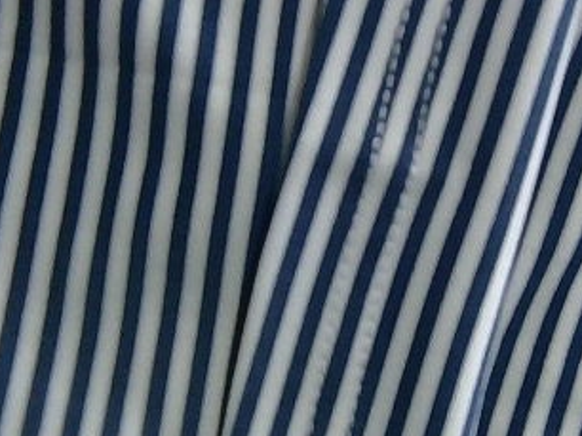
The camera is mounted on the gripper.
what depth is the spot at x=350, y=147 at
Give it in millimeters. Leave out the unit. 141
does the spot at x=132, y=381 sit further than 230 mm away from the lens nope
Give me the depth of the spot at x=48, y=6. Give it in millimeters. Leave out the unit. 144
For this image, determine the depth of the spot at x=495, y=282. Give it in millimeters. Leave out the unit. 140
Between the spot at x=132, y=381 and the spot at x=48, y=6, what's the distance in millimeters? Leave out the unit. 62
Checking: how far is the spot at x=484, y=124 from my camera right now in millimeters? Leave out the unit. 141
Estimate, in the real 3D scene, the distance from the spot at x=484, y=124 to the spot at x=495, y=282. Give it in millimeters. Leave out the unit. 26
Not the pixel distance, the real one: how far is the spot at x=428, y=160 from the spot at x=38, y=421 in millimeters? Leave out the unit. 77
